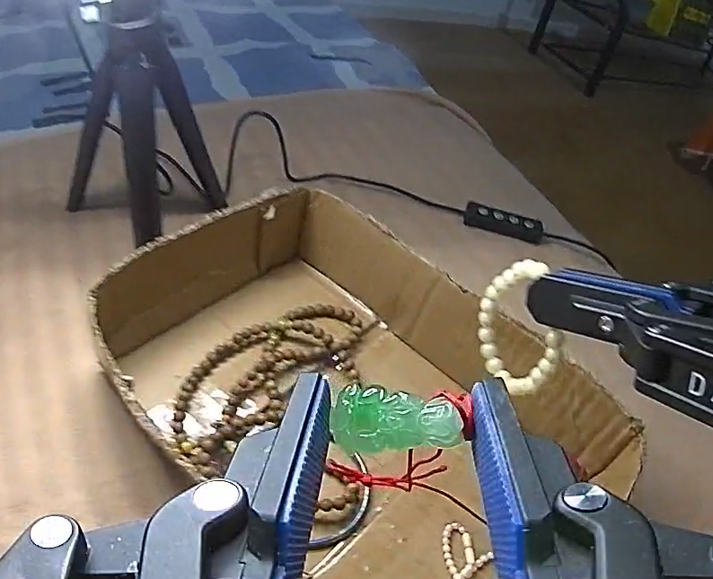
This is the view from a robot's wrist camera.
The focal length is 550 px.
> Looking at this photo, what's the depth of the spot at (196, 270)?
approx. 31.5 centimetres
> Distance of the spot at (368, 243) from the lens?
approx. 33.8 centimetres
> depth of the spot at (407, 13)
approx. 175.7 centimetres
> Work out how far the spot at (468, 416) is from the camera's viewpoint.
approx. 11.5 centimetres
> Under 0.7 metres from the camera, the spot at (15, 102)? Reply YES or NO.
YES
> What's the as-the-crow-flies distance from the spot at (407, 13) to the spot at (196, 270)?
approx. 174.8 centimetres
